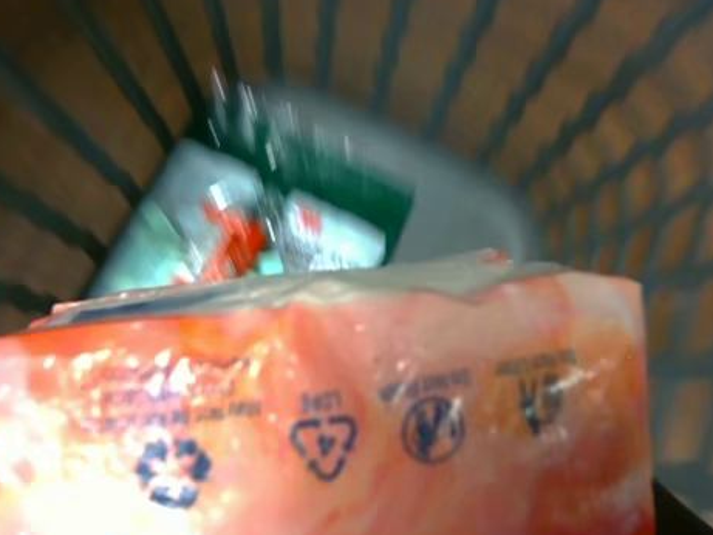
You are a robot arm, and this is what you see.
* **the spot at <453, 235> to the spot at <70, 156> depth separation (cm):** 8
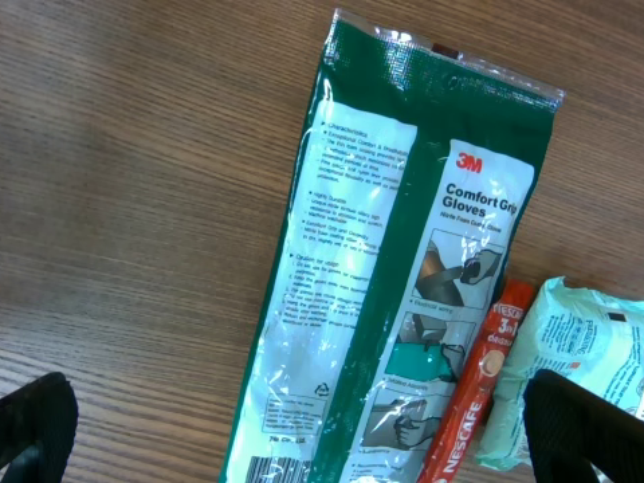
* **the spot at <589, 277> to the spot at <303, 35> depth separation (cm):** 5
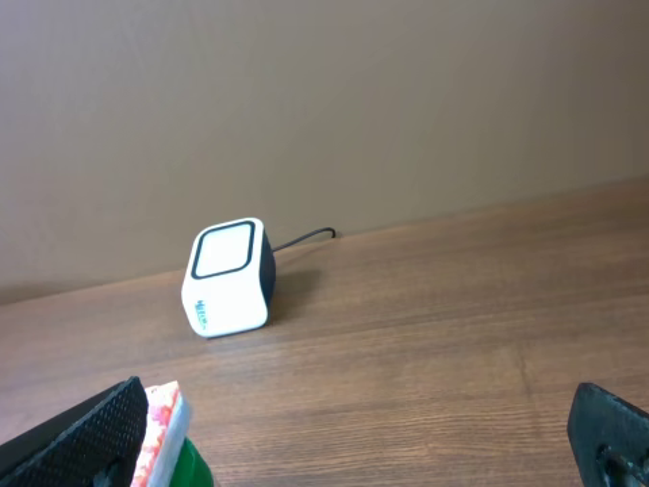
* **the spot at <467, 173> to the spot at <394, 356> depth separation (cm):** 20
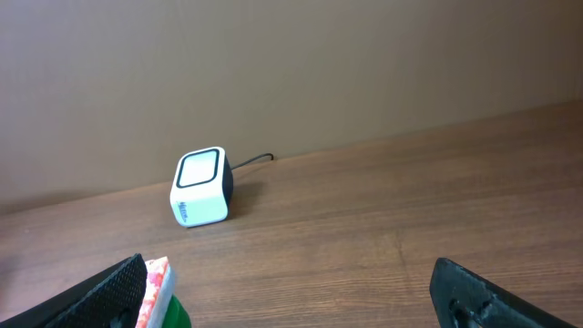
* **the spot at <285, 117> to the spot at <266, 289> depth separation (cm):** 28
